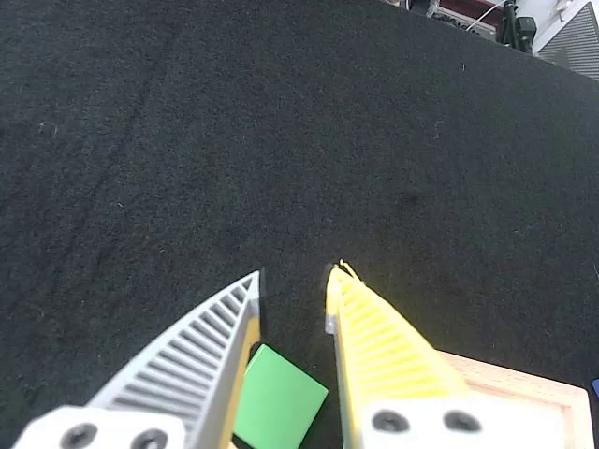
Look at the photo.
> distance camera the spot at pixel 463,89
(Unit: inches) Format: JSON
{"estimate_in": 11.8}
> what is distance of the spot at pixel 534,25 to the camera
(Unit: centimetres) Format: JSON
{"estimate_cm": 117.4}
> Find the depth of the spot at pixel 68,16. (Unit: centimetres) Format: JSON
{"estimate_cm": 24.7}
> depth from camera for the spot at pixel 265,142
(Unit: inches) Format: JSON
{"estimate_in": 9.5}
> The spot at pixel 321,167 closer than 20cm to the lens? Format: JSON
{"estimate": false}
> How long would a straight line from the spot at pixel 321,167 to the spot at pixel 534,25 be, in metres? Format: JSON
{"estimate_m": 1.247}
